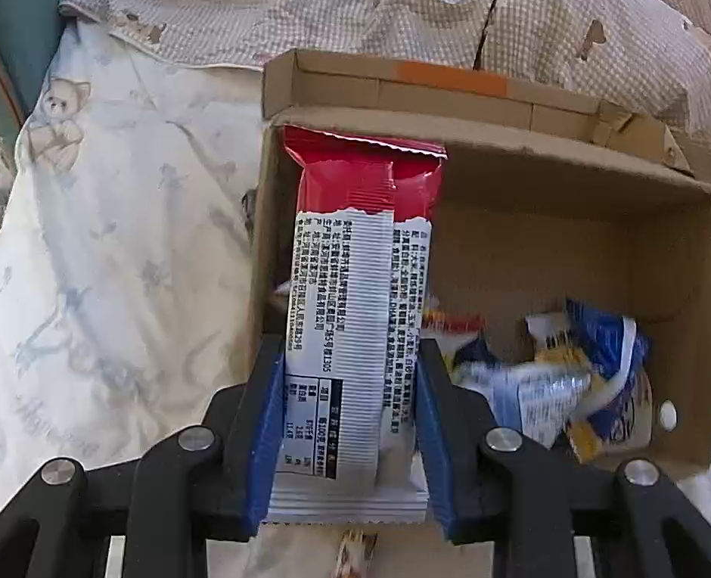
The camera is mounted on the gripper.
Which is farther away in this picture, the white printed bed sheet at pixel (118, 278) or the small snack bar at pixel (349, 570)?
white printed bed sheet
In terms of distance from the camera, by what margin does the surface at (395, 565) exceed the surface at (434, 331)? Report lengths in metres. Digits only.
0.041
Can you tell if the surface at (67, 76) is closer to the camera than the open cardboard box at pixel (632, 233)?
No
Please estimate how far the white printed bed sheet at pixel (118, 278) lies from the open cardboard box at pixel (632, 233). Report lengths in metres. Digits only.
0.399
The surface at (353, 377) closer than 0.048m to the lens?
No
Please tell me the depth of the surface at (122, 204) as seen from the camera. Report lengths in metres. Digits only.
0.347
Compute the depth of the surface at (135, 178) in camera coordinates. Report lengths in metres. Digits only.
0.361
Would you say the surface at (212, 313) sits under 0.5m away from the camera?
Yes
